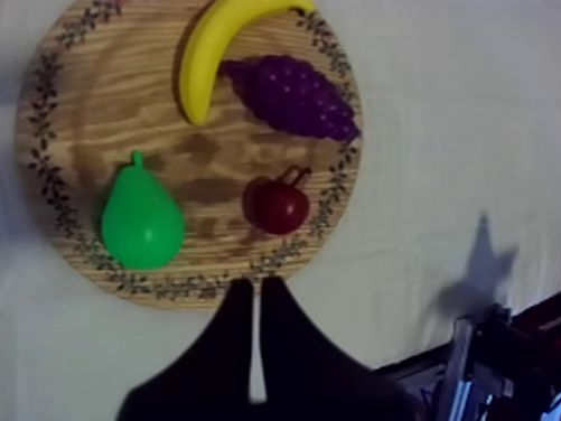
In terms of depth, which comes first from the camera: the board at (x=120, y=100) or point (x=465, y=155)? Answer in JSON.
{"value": "board at (x=120, y=100)"}
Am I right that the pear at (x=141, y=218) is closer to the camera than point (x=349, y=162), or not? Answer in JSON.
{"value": true}
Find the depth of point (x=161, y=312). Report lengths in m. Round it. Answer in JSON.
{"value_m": 0.40}
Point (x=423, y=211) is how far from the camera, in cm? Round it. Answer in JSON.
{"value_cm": 52}
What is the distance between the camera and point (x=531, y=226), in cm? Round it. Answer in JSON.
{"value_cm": 64}
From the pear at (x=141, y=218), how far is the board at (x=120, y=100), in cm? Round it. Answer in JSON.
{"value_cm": 11}
